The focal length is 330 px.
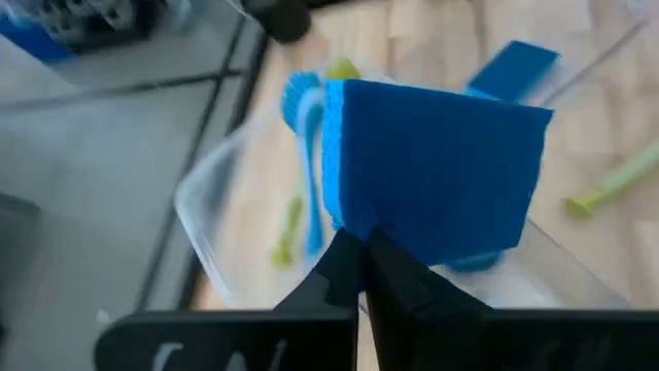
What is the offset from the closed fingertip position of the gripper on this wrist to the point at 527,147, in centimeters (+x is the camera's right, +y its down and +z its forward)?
(7.3, -3.6, 3.1)

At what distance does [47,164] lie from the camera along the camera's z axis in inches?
93.57

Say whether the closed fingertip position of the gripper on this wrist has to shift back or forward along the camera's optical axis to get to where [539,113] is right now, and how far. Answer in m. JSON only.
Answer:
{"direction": "forward", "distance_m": 0.032}

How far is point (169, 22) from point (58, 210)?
1648 mm

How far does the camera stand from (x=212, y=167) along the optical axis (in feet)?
1.226

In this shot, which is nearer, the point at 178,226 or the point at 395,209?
the point at 395,209

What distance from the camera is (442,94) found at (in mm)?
111

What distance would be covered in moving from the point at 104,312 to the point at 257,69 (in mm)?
1598

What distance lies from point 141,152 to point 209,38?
952mm

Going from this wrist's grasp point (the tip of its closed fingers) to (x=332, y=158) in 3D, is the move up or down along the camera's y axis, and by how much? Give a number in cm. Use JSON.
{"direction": "up", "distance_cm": 2.8}

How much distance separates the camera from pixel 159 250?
65.27 inches

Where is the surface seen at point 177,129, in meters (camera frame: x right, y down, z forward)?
(-0.948, -0.364, 2.036)

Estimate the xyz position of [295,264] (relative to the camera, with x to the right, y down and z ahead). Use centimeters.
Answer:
(-5.0, 10.1, 44.9)

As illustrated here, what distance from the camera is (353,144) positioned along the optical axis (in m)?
0.099

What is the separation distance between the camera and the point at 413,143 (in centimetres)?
10.9

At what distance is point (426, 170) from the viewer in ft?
0.376

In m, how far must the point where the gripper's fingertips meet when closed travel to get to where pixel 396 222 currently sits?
0.015

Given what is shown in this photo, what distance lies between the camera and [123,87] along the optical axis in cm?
248.0

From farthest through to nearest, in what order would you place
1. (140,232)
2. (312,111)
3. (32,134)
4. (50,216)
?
(32,134) > (50,216) > (140,232) > (312,111)

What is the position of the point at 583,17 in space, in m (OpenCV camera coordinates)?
(0.348, -0.238, 0.456)

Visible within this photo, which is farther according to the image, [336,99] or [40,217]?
[40,217]

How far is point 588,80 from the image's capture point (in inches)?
16.41

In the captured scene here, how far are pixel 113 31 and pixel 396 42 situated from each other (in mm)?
2967

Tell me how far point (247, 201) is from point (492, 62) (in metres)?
0.404

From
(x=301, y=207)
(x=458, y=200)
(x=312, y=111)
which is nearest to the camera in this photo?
(x=458, y=200)

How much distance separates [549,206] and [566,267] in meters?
0.068

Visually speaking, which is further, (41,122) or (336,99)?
(41,122)
